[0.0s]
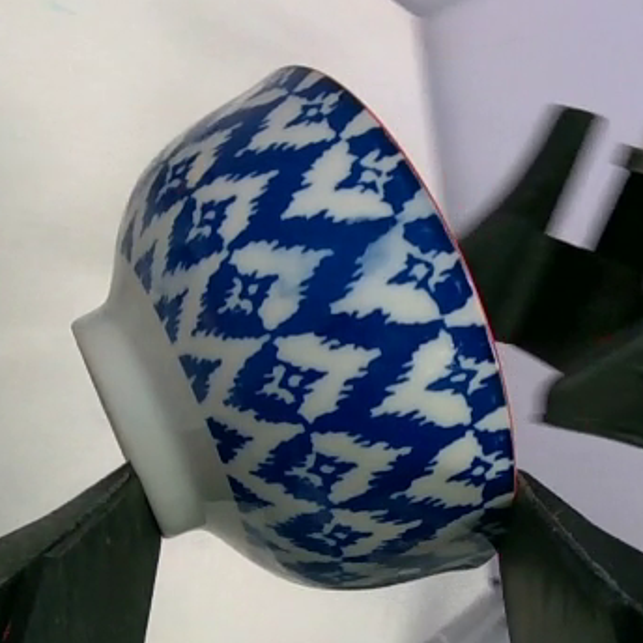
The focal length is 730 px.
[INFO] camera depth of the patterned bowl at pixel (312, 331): 11.3 cm
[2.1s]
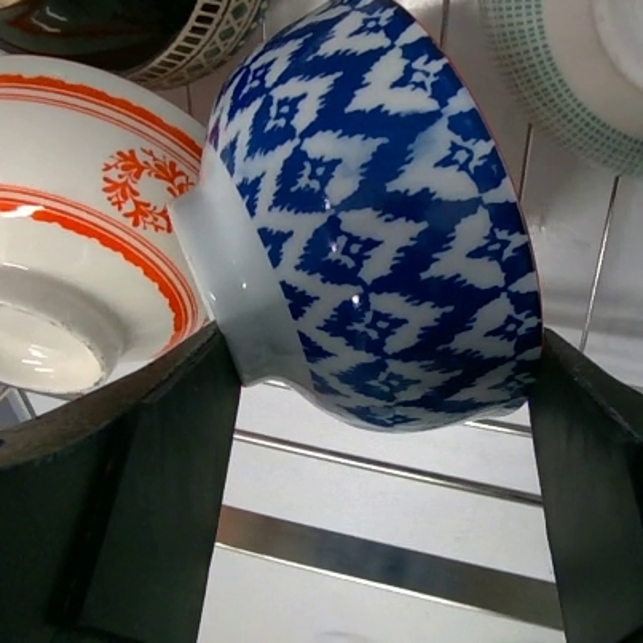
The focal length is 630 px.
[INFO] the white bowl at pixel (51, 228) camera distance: 16.3 cm
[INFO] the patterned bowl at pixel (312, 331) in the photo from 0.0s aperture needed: 6.7 cm
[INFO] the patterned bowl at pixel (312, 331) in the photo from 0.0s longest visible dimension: 9.4 cm
